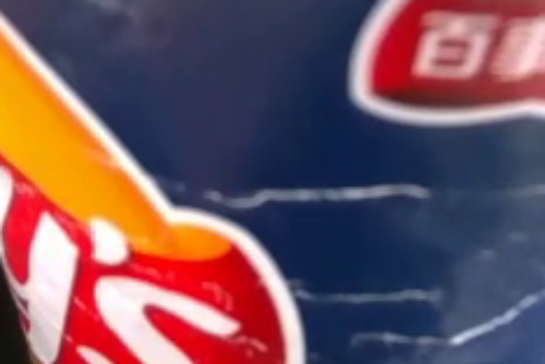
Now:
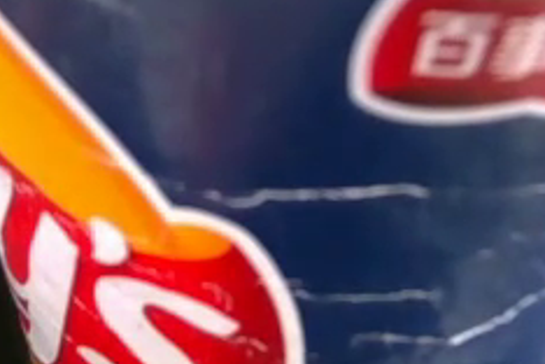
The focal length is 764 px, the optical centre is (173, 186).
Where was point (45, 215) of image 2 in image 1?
on the gripper
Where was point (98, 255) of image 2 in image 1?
on the gripper
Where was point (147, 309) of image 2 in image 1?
on the gripper
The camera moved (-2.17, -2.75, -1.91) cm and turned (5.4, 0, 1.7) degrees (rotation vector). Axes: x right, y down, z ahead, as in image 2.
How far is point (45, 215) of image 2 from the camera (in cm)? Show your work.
In image 1: it moves with the camera, so can't triangulate
Depth by eye ≈ 5.4 cm
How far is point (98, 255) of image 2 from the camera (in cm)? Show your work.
In image 1: it moves with the camera, so can't triangulate
Depth by eye ≈ 5.4 cm
